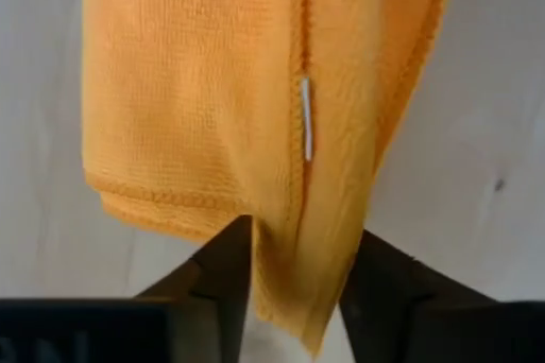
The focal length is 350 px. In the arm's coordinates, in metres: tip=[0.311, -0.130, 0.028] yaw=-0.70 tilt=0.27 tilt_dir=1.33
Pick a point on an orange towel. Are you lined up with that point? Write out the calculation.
Orange towel: at (205, 49)
Going straight down, the gripper lands at: (290, 235)
Gap right in the picture: about -0.029 m
Gap up in the picture: about 0.061 m
Picture right, in the arm's axes = (cos(yaw), sin(yaw)) = (cos(-0.70), sin(-0.70)) = (0.765, -0.644)
Picture up, in the arm's axes = (-sin(yaw), cos(yaw)) = (0.644, 0.765)
Move = gap right * picture right + gap up * picture up = -0.029 * (0.765, -0.644) + 0.061 * (0.644, 0.765) = (0.017, 0.065) m
Target = tip + move = (0.311, -0.130) + (0.017, 0.065) = (0.328, -0.065) m
Distance to move = sqrt(0.017^2 + 0.065^2) = 0.067 m
Lined up (within 0.02 m)? 0.067 >= 0.02, so no
